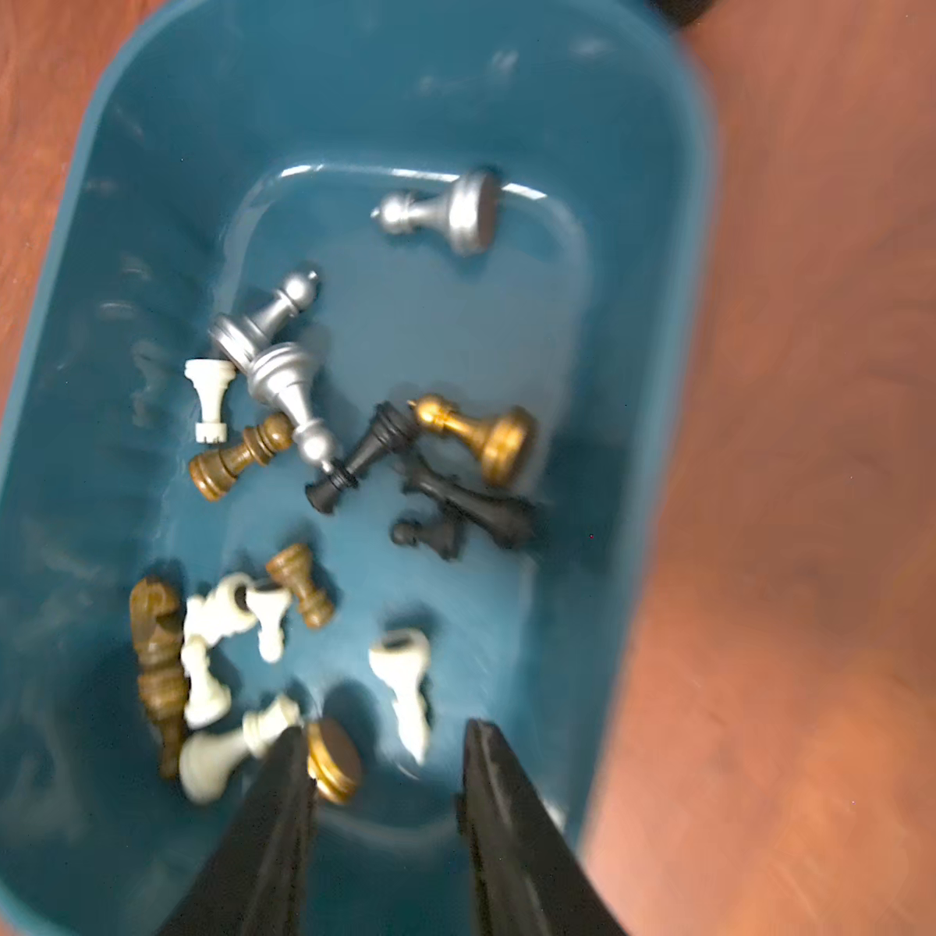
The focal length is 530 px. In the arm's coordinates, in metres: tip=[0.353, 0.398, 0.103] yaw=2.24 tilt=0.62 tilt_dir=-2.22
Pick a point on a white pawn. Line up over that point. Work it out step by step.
White pawn: pixel (213, 755)
Going straight down, the gripper lands at: (440, 657)
Offset right in the picture ≈ -0.077 m
Offset up in the picture ≈ -0.032 m
Picture right, in the arm's axes = (cos(yaw), sin(yaw)) = (cos(2.24), sin(2.24)) = (-0.620, 0.784)
Picture up, in the arm's axes = (-sin(yaw), cos(yaw)) = (-0.784, -0.620)
Move = offset right × picture right + offset up × picture up = -0.077 × (-0.620, 0.784) + (-0.032) × (-0.784, -0.620) = (0.073, -0.041) m
Target = tip + move = (0.353, 0.398) + (0.073, -0.041) = (0.426, 0.357) m
Length of the move = √(0.073² + (-0.041)²) = 0.084 m
Lined up before the move (within 0.02 m)? 0.084 ≥ 0.02, so no
